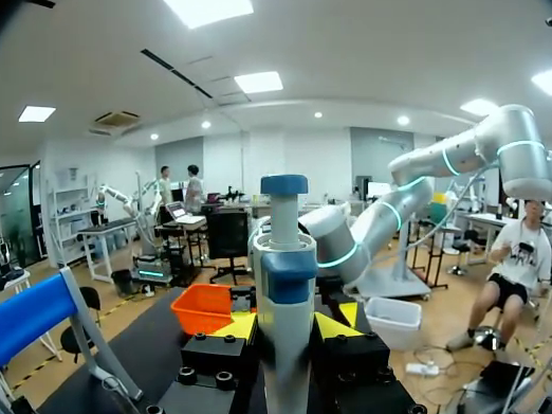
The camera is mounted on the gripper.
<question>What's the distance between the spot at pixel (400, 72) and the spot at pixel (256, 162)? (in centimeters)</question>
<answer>374.9</answer>
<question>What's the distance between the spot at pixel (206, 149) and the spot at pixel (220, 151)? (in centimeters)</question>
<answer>39.9</answer>
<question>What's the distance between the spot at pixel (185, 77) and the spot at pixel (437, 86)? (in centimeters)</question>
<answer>345.7</answer>
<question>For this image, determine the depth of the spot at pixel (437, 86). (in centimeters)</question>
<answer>227.2</answer>
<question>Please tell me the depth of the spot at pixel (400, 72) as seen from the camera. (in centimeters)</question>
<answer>221.5</answer>
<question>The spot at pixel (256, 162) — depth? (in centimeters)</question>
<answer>527.2</answer>
